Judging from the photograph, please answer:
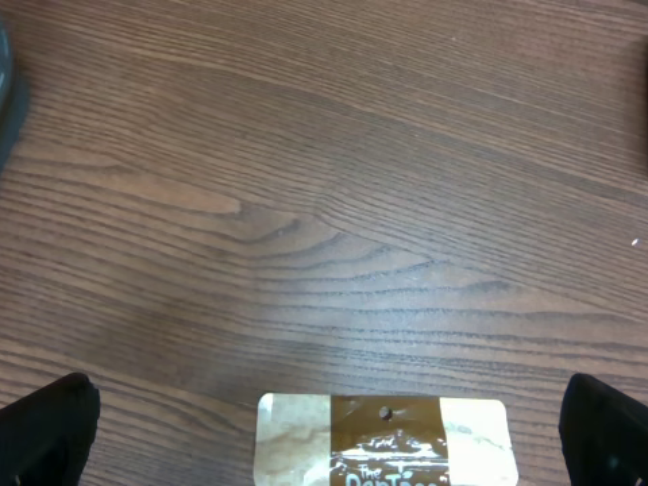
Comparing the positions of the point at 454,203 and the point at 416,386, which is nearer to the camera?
the point at 416,386

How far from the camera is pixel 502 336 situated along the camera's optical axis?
0.951 ft

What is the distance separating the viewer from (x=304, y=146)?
0.302 metres

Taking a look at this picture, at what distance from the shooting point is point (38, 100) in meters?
0.290

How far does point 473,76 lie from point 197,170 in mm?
212

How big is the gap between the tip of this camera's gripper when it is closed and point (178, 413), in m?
0.198

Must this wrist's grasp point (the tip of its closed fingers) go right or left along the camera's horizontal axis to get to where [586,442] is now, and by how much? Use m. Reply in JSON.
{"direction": "right", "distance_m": 0.049}

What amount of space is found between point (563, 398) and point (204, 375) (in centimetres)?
22.2

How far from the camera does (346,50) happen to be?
320 millimetres

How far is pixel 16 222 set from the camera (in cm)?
27.3

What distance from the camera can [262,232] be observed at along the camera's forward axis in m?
0.287

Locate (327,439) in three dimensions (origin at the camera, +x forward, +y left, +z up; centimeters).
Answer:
(25.9, -0.2, -11.6)

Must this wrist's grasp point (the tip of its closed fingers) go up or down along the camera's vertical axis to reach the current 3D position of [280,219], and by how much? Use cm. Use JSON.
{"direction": "up", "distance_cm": 4.9}

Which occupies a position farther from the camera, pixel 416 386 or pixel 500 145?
pixel 500 145

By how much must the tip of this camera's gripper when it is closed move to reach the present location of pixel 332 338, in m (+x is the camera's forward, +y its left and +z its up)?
(0.183, -0.007, -0.026)

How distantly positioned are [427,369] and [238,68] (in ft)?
0.793

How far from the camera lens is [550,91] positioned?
0.331 metres

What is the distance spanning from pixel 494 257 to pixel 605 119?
0.476 feet

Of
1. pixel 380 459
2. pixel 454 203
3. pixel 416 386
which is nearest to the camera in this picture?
pixel 380 459

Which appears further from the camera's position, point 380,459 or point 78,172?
point 78,172

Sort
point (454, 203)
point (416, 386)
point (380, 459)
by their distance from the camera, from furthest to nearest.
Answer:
point (454, 203) > point (416, 386) > point (380, 459)

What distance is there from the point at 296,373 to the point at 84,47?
264 millimetres

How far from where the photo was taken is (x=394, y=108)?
12.39 inches

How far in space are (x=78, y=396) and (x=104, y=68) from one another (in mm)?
279

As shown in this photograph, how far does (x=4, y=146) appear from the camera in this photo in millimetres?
273

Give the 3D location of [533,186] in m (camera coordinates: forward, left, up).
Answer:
(0.313, -0.150, 0.040)

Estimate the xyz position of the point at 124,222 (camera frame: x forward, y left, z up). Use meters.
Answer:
(0.280, 0.128, 0.013)
